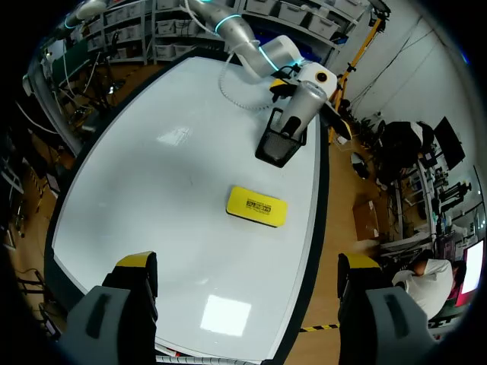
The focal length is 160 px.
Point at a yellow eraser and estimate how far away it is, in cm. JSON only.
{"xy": [251, 205], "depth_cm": 28.4}
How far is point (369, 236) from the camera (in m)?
1.094
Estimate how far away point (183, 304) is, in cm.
20.8
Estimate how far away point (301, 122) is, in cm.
24.5
